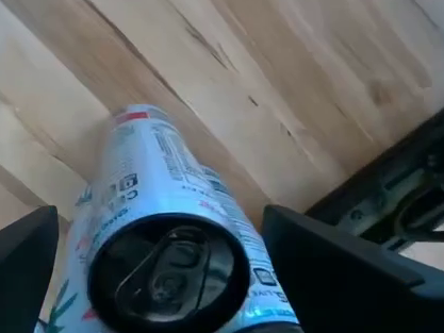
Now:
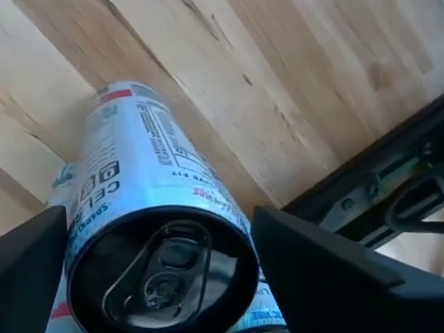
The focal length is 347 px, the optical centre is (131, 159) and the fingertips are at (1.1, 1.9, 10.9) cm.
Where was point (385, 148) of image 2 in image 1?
[392, 160]
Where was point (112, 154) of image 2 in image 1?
[130, 168]
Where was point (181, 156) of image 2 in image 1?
[190, 174]
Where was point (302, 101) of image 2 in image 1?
[307, 118]
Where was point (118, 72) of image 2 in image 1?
[132, 97]
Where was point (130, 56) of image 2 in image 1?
[143, 83]
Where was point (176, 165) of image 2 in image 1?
[186, 181]
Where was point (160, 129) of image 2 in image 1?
[173, 149]
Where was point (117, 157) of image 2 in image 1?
[135, 171]
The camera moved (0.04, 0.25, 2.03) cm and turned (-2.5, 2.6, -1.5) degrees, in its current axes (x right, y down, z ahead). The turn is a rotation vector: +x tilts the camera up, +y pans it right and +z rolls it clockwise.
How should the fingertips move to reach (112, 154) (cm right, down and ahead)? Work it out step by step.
Same point in image 1: (130, 168)
Lens distortion: small
Corrected for the turn = (130, 168) rotated by (2.5, -2.6, 1.5) degrees = (114, 153)
Shift in x = 114 - 112 = 2 px, too small to triangulate
Depth by eye ≈ 12.0 cm
Right of the camera = (x - centre x) · depth / focal length = (112 - 131) · 12.0 / 347 = -0.7 cm
Down from the camera = (y - centre y) · depth / focal length = (154 - 159) · 12.0 / 347 = -0.2 cm
From the fingertips = (right, down, depth) - fingertips = (-0.7, -0.2, 12.0) - (1.1, 1.9, 10.9) = (-1.8, -2.1, 1.1) cm
Between the fingers? no
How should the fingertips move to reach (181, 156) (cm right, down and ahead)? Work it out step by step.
Same point in image 1: (190, 174)
Lens distortion: small
Corrected for the turn = (190, 174) rotated by (2.5, -2.6, 1.5) degrees = (174, 160)
Shift in x = 174 - 181 = -7 px, too small to triangulate
Depth by eye ≈ 11.6 cm
Right of the camera = (x - centre x) · depth / focal length = (181 - 131) · 11.6 / 347 = 1.7 cm
Down from the camera = (y - centre y) · depth / focal length = (156 - 159) · 11.6 / 347 = -0.1 cm
From the fingertips = (right, down, depth) - fingertips = (1.7, -0.1, 11.6) - (1.1, 1.9, 10.9) = (0.6, -2.0, 0.7) cm
Between the fingers? maybe
